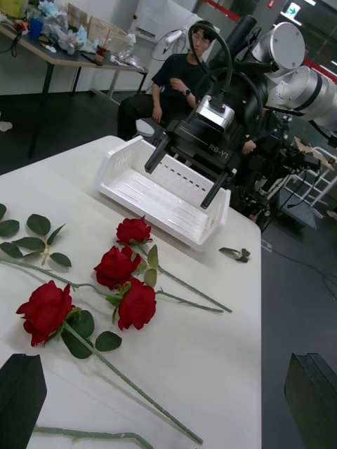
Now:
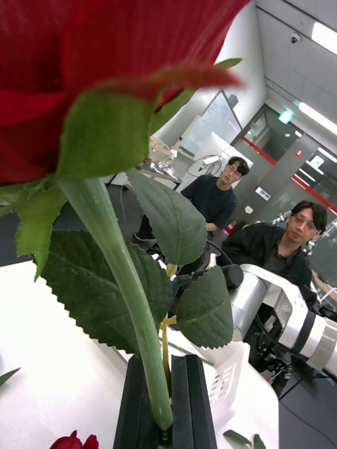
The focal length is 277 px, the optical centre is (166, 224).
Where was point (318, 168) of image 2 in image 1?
[294, 18]
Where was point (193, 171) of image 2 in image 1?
[158, 55]
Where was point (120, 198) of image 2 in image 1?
[90, 104]
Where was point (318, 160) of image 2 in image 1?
[294, 7]
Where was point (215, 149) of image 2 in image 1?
[176, 21]
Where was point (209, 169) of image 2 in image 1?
[174, 48]
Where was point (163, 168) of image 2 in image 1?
[124, 58]
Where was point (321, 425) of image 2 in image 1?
[307, 260]
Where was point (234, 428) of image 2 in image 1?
[226, 246]
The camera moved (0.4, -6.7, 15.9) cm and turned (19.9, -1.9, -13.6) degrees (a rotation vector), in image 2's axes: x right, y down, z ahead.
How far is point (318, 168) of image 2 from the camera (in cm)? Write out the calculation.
Same point in image 1: (294, 18)
Lens distortion: too large to triangulate
Estimated depth ≈ 477.3 cm
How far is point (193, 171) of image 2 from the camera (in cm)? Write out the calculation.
Same point in image 1: (158, 55)
Lens distortion: small
Without the rotation = (158, 55) rotated by (-19.9, 1.9, 13.6) degrees = (192, 170)
Disparity in x = 192 - 193 = -1 px, too small to triangulate
Estimated depth ≈ 385.3 cm
